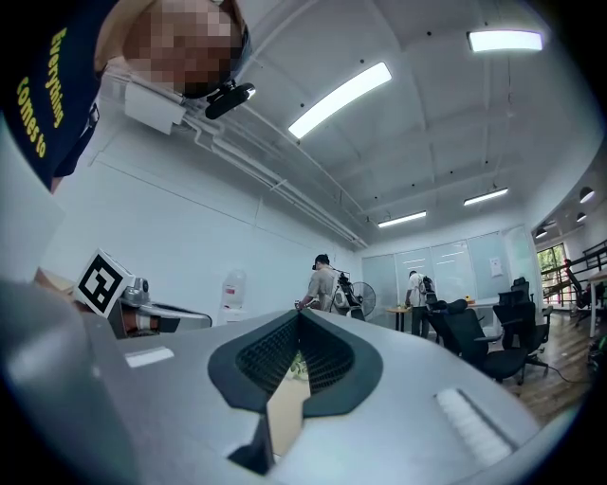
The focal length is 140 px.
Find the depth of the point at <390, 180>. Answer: 3.03 m
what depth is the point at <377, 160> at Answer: 2.36 m
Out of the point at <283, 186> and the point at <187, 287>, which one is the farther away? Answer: the point at <283, 186>
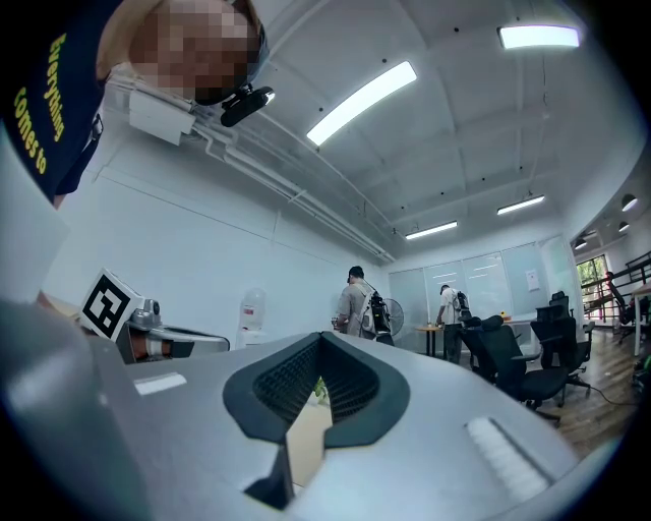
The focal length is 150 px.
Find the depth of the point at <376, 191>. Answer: 3.25 m
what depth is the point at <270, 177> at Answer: 1.87 m
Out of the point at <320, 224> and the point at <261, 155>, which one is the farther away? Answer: the point at <320, 224>
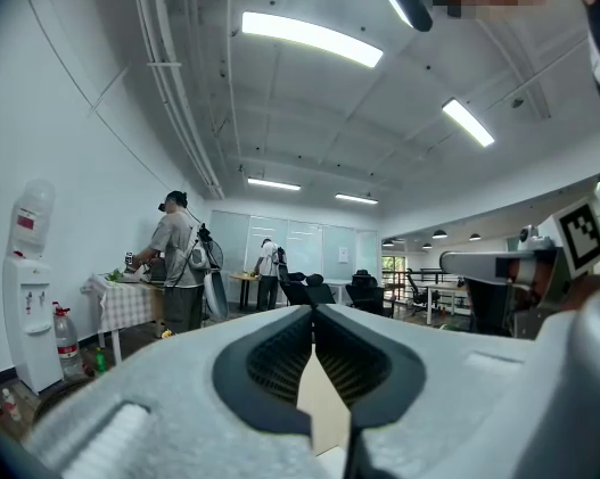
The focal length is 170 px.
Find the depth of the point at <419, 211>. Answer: 4.10 m
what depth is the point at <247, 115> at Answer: 2.72 m
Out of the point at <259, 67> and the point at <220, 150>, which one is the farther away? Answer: the point at <220, 150>
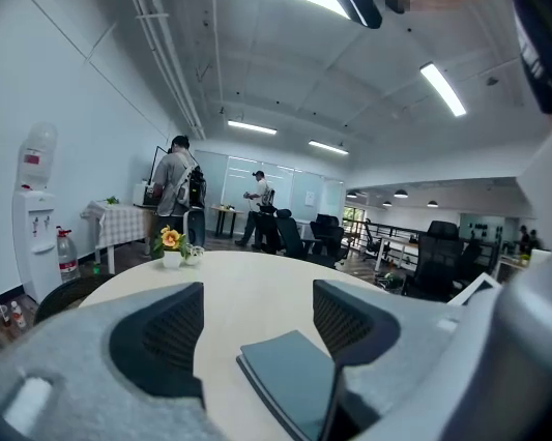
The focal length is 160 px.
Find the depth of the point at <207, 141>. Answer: 4.05 m
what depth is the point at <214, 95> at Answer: 2.98 m
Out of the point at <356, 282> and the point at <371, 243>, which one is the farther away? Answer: the point at <371, 243>
